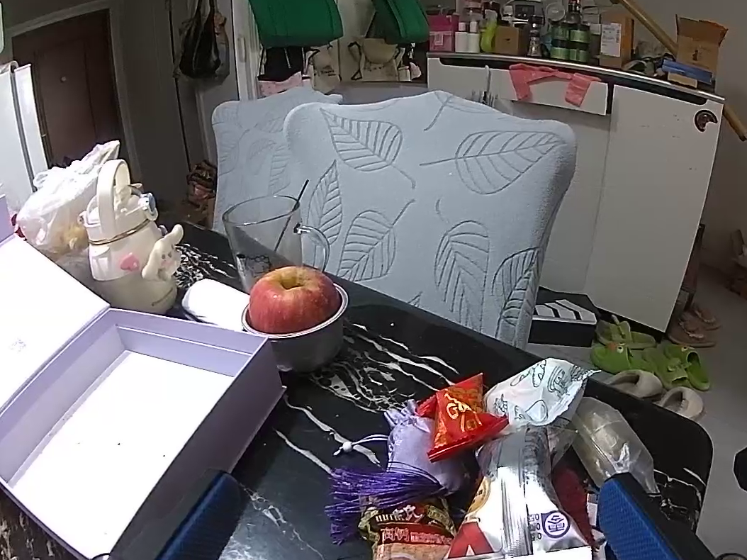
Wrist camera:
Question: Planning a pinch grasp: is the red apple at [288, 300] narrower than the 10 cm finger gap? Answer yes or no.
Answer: yes

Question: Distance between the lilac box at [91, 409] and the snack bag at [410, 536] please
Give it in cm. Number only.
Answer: 34.2

